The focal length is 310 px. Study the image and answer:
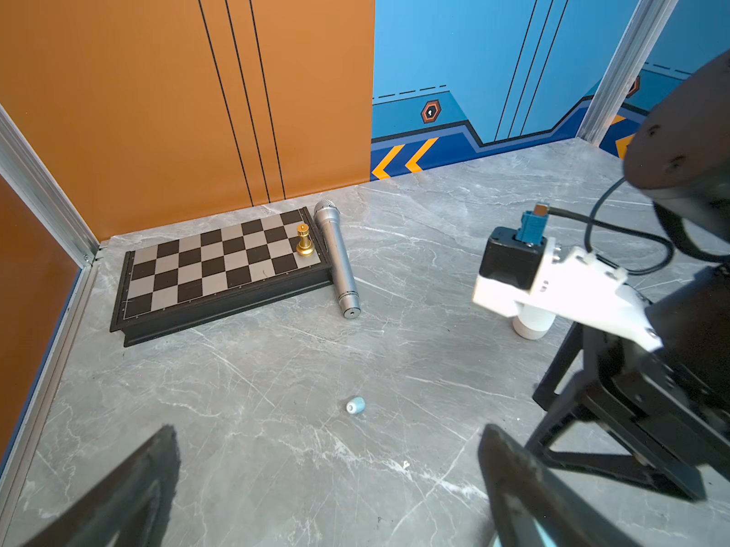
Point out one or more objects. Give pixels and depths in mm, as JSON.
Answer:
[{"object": "white case", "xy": [532, 326], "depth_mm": 419}, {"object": "silver microphone", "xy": [336, 255], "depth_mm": 486}]

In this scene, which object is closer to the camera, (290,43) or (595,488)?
(595,488)

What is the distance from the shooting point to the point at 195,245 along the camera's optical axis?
484 millimetres

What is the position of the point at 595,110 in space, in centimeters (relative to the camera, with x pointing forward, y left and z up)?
(82.3, -56.0, 37.6)

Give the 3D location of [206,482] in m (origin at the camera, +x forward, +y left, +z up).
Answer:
(0.306, 0.166, -0.203)

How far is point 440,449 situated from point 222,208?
572 millimetres

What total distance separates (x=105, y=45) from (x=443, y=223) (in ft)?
1.978

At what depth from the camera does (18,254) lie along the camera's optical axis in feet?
1.363

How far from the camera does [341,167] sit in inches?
26.62

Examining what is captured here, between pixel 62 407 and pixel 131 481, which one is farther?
pixel 62 407

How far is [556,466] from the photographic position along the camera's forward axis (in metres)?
0.219

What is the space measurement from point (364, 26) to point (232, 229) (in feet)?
1.302

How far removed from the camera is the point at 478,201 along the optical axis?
25.40 inches

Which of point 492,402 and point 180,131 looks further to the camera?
point 180,131

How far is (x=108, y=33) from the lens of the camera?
394mm

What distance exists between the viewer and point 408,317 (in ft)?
1.482

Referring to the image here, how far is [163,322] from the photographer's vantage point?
40.4cm

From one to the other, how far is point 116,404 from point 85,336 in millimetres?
136
